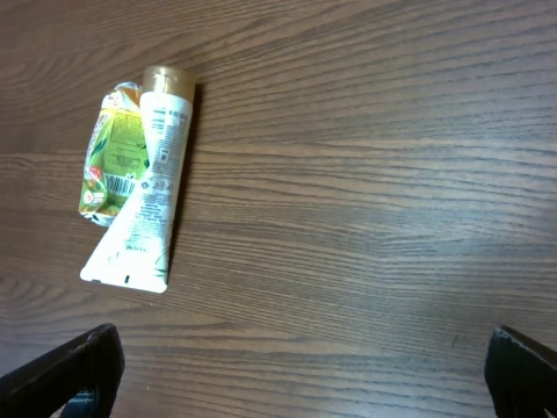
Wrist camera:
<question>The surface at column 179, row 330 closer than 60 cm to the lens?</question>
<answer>Yes.</answer>
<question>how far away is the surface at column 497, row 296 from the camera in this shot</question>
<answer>It's about 25.0 cm away.</answer>
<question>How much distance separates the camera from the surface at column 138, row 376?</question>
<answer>Maybe 39.3 cm.</answer>
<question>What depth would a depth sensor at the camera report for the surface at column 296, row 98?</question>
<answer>Roughly 33.1 cm.</answer>
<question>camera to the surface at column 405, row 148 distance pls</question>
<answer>28.5 cm or so.</answer>
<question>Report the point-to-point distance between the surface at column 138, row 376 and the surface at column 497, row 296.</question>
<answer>About 34.5 cm, straight-line.</answer>
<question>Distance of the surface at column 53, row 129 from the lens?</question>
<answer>48.3 cm from the camera.</answer>
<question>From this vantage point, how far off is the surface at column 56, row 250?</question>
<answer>Approximately 46.5 cm.</answer>
